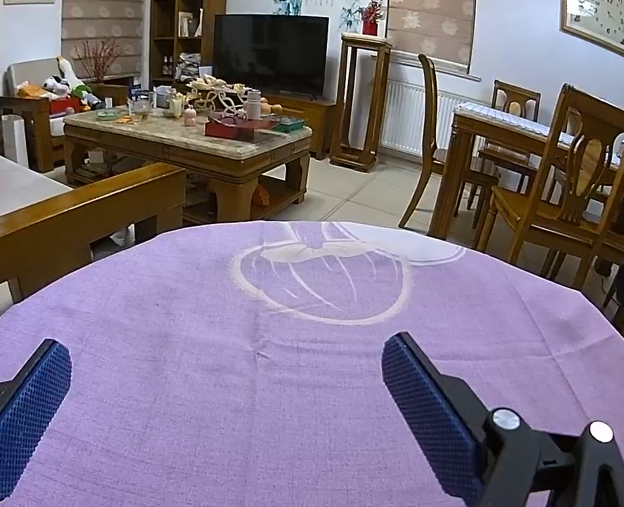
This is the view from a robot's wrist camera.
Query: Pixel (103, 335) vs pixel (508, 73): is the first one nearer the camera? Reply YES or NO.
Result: YES.
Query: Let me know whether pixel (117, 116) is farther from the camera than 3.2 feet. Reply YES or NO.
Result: YES.
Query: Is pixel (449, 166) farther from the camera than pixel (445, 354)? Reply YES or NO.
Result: YES.
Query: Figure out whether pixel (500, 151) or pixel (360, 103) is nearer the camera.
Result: Pixel (500, 151) is closest.
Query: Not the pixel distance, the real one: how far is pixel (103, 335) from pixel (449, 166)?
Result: Just about 6.1 feet.
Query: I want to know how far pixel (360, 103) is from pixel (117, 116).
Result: Looks like 6.8 feet.
